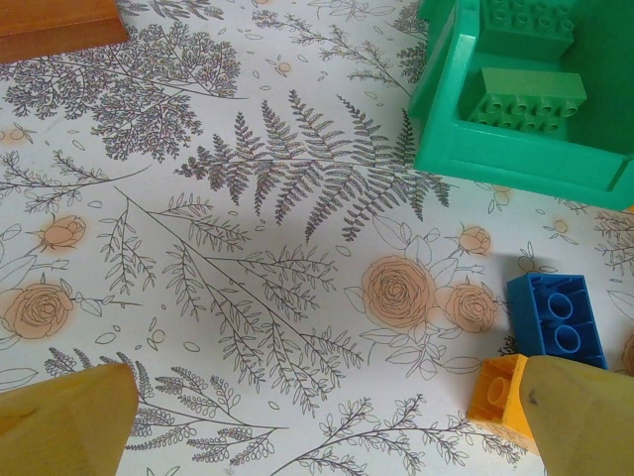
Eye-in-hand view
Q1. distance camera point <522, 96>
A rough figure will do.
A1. About 0.22 m

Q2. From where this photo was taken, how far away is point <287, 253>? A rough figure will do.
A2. About 0.21 m

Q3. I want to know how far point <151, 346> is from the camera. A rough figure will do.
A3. About 0.18 m

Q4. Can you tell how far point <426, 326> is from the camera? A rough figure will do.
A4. About 0.20 m

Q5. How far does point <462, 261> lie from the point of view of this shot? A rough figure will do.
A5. About 0.22 m

